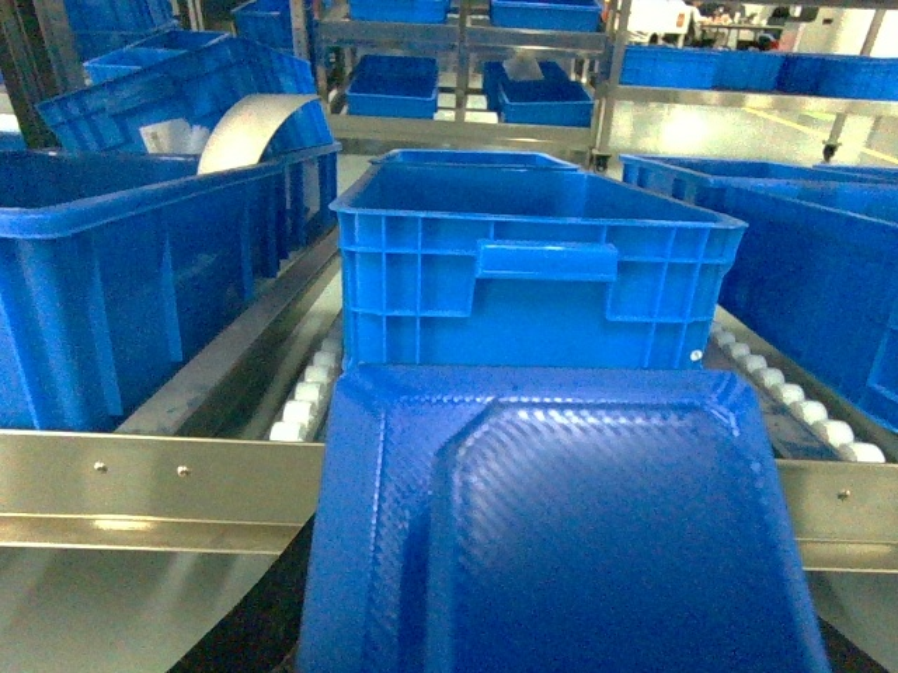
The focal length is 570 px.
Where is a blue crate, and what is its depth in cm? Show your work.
Position in the image: (533, 282)
Edge pixels: (342, 257), (729, 261)
Size in the image = sqrt((729 - 342)**2 + (261 - 257)**2) = 387 px
Actual size ~ 29.5 cm
Depth = focal length * actual size / size in the image = 570 * 29.5 / 387 = 43.4 cm
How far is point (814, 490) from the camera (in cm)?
41.0
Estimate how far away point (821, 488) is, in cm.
41.0
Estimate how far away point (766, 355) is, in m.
0.713
